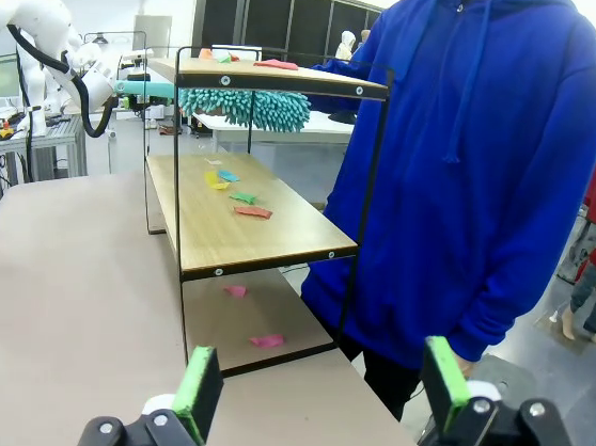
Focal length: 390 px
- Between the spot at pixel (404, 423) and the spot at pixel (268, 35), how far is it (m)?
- 6.261 m
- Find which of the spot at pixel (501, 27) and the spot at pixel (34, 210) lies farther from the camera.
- the spot at pixel (34, 210)
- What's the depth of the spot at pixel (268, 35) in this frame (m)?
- 6.042 m
